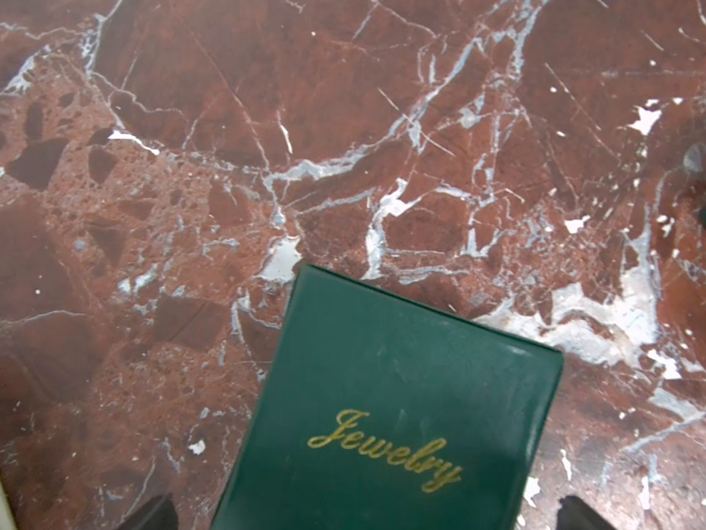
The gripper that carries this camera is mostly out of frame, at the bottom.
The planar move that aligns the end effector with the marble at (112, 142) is 12.0 centimeters to the left and 7.2 centimeters up.
